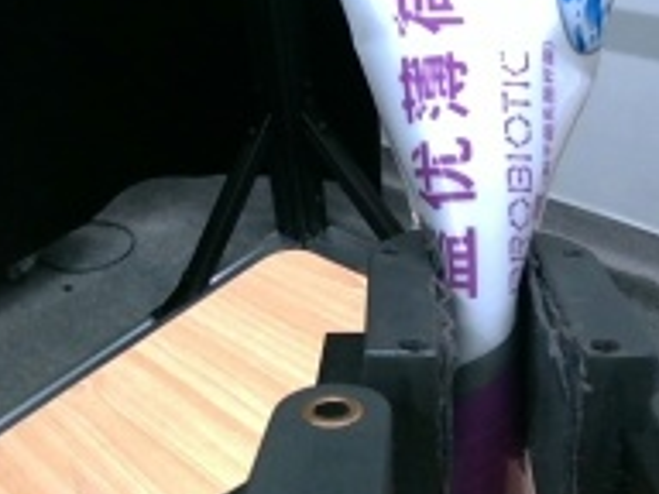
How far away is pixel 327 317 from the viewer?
1.547 ft

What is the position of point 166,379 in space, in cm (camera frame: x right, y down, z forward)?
(-9.2, 7.7, 44.4)

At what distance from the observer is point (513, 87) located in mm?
83

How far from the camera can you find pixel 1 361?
4.901 feet

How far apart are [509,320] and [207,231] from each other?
1441mm

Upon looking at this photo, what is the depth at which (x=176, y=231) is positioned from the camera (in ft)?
5.88

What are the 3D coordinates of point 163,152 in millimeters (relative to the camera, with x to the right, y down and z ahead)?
(-372, -215, 1751)

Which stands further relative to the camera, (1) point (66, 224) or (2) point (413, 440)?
(1) point (66, 224)

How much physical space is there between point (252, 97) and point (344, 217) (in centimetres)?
37.3

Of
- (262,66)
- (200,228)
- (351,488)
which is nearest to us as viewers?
(351,488)

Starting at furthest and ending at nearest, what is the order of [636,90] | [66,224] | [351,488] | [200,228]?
[200,228] → [66,224] → [636,90] → [351,488]

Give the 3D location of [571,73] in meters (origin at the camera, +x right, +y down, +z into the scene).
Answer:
(0.028, -0.020, 0.085)

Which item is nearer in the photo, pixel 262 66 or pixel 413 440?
pixel 413 440

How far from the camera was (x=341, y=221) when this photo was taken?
1.70 meters

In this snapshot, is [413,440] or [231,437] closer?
[413,440]

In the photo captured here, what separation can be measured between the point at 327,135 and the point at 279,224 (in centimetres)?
26.0

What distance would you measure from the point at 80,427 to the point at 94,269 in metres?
1.34

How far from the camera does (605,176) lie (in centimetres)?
140.7

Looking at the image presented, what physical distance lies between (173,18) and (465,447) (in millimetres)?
1645

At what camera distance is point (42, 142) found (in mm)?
1526

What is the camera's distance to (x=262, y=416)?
0.41m

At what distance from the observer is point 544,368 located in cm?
8.3

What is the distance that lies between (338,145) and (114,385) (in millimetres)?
1066
